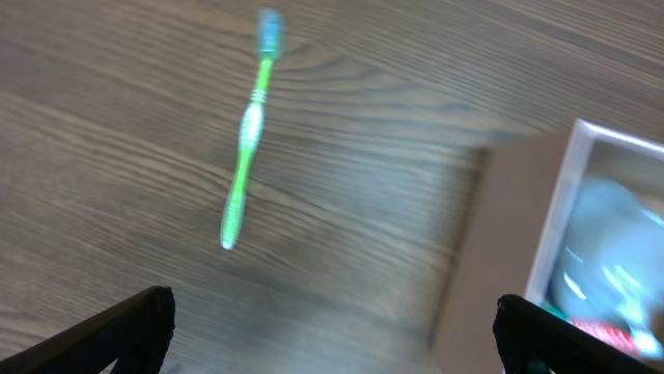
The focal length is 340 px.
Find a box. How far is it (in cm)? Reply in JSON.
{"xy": [541, 167], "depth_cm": 21.0}
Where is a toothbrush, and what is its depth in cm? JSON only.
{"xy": [268, 46], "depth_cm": 27.7}
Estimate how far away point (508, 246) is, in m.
0.22
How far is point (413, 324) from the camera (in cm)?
28.3
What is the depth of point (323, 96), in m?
0.28
